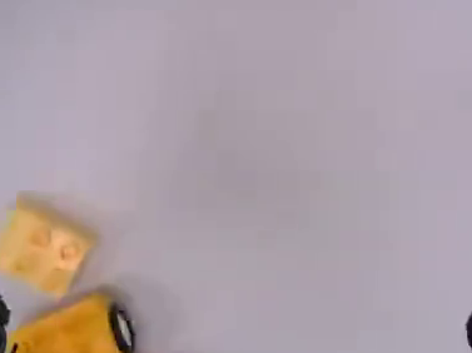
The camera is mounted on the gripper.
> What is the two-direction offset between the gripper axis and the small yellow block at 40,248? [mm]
Move the gripper 95 mm to the left and 76 mm down.
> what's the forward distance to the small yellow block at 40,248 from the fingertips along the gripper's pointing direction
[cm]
Roughly 11.5 cm ahead of the tips.
